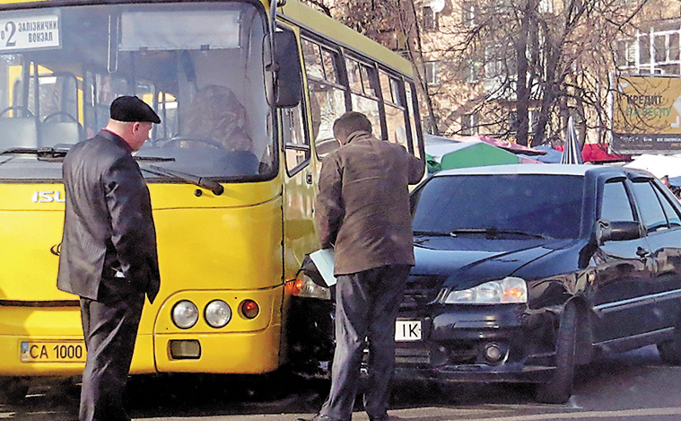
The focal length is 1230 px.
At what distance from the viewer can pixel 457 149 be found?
2213 cm

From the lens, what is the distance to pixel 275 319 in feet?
24.4

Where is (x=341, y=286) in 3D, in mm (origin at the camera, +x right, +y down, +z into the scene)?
(5, 441, 7094)

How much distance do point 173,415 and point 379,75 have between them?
4248mm

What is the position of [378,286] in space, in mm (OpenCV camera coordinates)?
(219, 443, 7130)

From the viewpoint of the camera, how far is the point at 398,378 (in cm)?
765

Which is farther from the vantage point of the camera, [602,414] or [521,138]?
[521,138]

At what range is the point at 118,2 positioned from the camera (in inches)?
298

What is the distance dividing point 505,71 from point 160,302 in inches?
1128

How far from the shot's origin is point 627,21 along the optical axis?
31.7 meters

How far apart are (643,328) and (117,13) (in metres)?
4.44

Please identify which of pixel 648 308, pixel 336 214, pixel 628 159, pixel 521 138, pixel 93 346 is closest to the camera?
pixel 93 346

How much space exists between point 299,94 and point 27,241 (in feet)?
5.97

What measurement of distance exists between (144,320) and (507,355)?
221 centimetres

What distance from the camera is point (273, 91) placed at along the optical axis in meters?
7.28

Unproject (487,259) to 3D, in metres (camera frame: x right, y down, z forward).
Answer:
(0.94, 0.31, 7.81)

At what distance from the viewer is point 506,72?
3482 centimetres

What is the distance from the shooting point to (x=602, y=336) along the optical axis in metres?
8.39

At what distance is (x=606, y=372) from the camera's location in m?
9.54

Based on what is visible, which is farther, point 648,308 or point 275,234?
point 648,308

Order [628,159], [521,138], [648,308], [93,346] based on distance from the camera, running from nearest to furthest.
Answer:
[93,346]
[648,308]
[521,138]
[628,159]

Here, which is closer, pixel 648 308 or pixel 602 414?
pixel 602 414

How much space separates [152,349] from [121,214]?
5.62 ft
